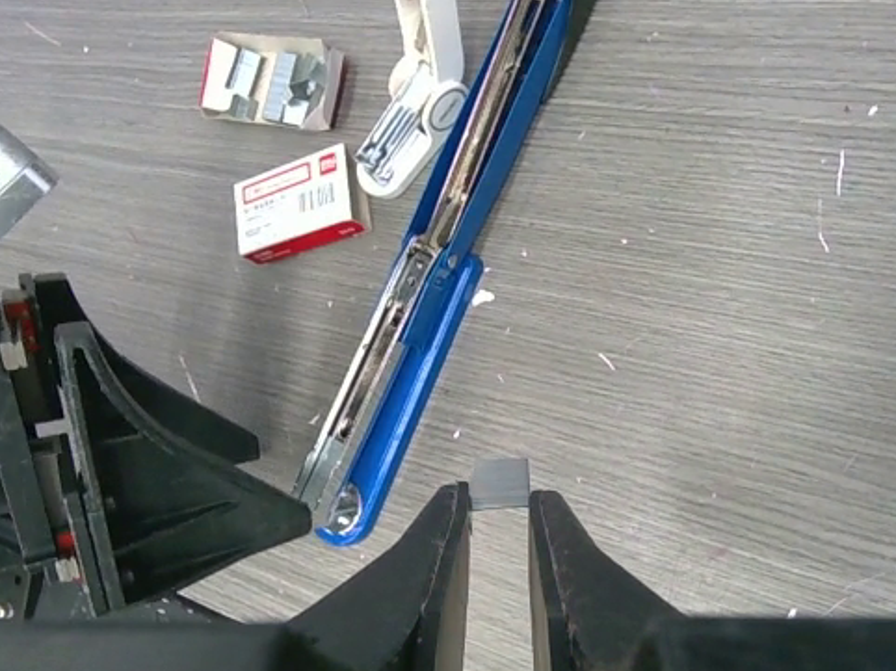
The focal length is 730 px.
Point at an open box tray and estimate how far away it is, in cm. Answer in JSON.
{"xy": [272, 78], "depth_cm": 37.1}
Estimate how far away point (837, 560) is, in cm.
27.4
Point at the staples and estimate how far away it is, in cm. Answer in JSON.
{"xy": [502, 482], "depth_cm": 15.6}
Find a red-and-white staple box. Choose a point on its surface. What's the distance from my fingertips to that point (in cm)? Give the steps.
Where the fingertips would meet: pixel (499, 505), depth ≈ 14.9 cm
Red-and-white staple box: pixel (302, 205), depth ≈ 34.8 cm
Ahead = object depth − fingertip depth = 34.8 − 14.9 = 19.9 cm
Right of the fingertips ≈ -9.7 cm
Down from the fingertips ≈ -11.9 cm
Total distance = √(ahead² + right² + down²) = √(19.9² + (-9.7)² + (-11.9)²) = 25.1 cm
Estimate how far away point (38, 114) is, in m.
0.446
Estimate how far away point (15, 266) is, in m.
0.452
